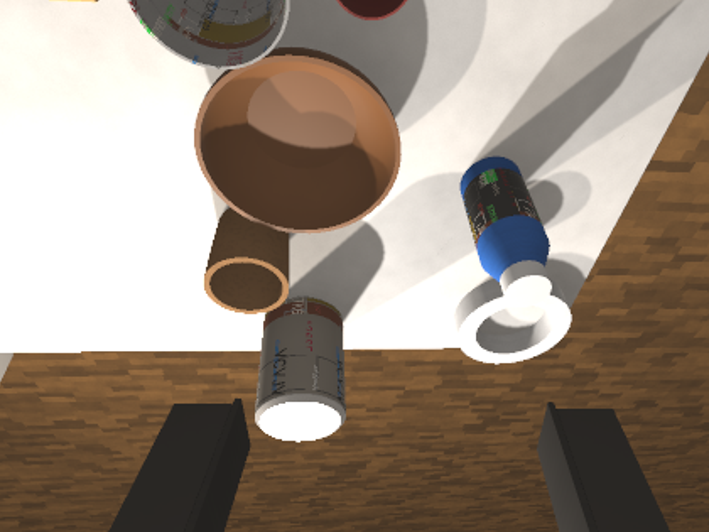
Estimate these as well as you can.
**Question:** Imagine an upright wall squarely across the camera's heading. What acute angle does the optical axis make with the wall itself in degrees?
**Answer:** 45 degrees

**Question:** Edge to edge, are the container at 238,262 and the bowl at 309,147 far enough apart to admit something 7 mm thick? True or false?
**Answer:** True

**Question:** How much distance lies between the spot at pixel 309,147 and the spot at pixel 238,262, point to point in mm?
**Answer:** 116 mm

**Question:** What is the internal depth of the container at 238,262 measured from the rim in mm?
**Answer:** 57 mm

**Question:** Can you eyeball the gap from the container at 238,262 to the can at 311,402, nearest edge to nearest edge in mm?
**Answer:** 50 mm

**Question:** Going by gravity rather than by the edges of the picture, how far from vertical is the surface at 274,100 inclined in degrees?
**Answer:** 90 degrees

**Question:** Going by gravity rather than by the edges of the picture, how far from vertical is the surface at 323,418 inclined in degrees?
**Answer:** 90 degrees

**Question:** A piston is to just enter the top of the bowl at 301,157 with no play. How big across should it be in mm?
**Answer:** 117 mm

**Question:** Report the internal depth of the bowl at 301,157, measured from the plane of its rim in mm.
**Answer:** 39 mm

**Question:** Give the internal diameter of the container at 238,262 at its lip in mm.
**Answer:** 50 mm

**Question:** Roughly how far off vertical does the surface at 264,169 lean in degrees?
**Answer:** 49 degrees

